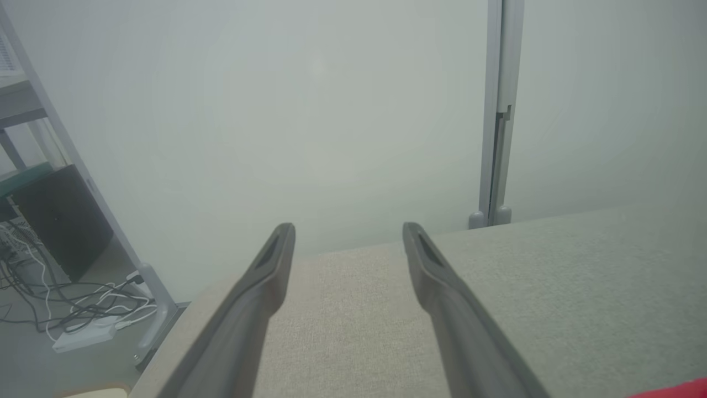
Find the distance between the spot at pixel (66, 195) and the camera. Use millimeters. 1182 mm
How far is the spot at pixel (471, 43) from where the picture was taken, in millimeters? 536 mm
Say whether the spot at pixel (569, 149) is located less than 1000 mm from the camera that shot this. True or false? true
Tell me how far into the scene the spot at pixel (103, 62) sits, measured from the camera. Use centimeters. 49.9 cm
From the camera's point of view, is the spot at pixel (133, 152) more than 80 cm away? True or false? false
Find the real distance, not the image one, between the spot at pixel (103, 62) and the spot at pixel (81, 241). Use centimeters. 115.0 cm
